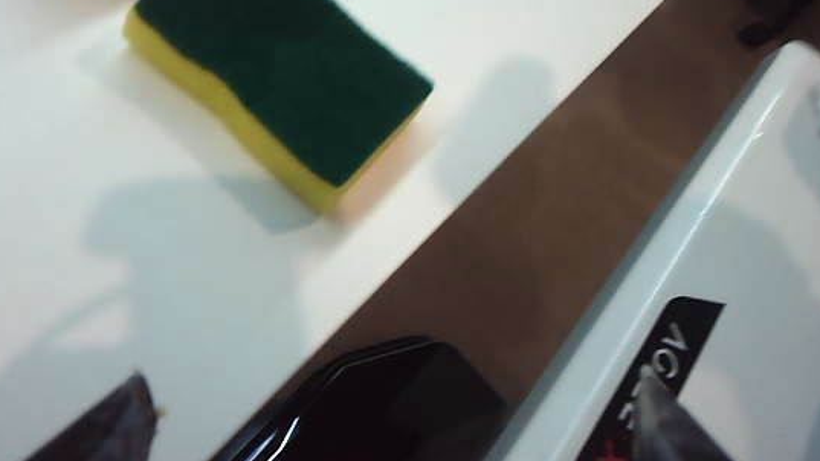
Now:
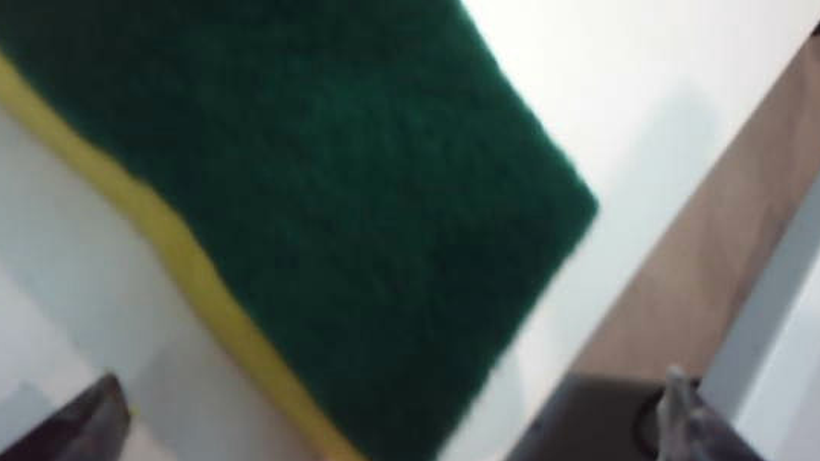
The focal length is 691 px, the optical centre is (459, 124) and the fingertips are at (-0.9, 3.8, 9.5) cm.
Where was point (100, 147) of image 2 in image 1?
[189, 53]
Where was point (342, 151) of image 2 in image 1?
[292, 65]
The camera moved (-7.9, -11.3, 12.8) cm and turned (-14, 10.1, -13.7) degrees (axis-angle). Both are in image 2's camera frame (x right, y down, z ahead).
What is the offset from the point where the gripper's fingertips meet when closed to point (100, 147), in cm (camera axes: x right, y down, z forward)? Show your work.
Same point in image 1: (189, 53)
Lens distortion: small
Without the rotation = (189, 53) rotated by (14, -10.1, 13.7) degrees = (62, -231)
Shift in y = -231 − 147 = -378 px
Pixels from centre = -231 − 124 = -355 px
Depth = (focal length × move down − pixels from centre × move ahead) ÷ shift = (691 × (-11.3) − (-355) × 12.8) ÷ (-378) = (-7808.3 − (-4544)) ÷ (-378) = -3264.3 ÷ (-378) = 8.6 cm
Right of the camera = (x − centre x) × depth ÷ focal length = (100 − 459) × 8.6 ÷ 691 = -4.5 cm
Down from the camera = (y − centre y) × depth ÷ focal length = (147 − 124) × 8.6 ÷ 691 = 0.3 cm
Offset = (right, down, depth) − fingertips = (-4.5, 0.3, 8.6) − (-0.9, 3.8, 9.5) = (-3.6, -3.5, -0.9) cm
If I closed now, would that point be between the fingertips? no
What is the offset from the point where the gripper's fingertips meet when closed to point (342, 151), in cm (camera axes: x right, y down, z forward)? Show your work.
Same point in image 1: (292, 65)
Lens distortion: small
Without the rotation = (292, 65) rotated by (14, -10.1, 13.7) degrees = (185, -180)
Shift in y = -180 − 151 = -331 px
Pixels from centre = -180 − 124 = -304 px
Depth = (focal length × move down − pixels from centre × move ahead) ÷ shift = (691 × (-11.3) − (-304) × 12.8) ÷ (-331) = (-7808.3 − (-3891.2)) ÷ (-331) = -3917.1 ÷ (-331) = 11.8 cm
Right of the camera = (x − centre x) × depth ÷ focal length = (342 − 459) × 11.8 ÷ 691 = -2.0 cm
Down from the camera = (y − centre y) × depth ÷ focal length = (151 − 124) × 11.8 ÷ 691 = 0.5 cm
Offset = (right, down, depth) − fingertips = (-2.0, 0.5, 11.8) − (-0.9, 3.8, 9.5) = (-1.1, -3.3, 2.3) cm
If I closed now, would that point be between the fingertips? no
